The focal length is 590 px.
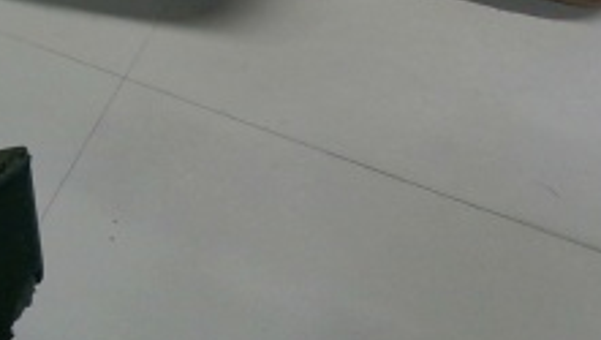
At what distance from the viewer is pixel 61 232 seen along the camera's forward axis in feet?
0.61

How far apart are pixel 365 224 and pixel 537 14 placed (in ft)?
0.30

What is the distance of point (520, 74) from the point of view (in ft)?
0.63

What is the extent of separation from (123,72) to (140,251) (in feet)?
0.21

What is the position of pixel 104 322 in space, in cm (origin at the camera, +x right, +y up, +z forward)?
(-5.8, -4.5, 17.5)

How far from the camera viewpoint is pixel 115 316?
175 mm

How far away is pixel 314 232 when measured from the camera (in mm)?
179

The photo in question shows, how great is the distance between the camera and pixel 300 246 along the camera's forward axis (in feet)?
0.58

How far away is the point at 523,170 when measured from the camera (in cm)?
18.1

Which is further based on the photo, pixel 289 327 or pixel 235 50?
pixel 235 50

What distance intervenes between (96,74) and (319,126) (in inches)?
3.21

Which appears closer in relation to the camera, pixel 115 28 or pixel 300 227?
pixel 300 227

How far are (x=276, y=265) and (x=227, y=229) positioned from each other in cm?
1.9

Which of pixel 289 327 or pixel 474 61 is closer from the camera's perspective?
pixel 289 327

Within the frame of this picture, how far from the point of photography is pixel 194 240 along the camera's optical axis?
0.595 feet

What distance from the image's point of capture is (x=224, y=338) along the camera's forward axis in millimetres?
171

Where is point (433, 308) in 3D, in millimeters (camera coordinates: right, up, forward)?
(37, -39, 170)

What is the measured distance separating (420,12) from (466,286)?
9.2cm

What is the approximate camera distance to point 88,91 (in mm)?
202

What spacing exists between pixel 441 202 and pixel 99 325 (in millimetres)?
108

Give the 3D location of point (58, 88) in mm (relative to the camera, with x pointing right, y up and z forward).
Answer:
(-85, 29, 203)
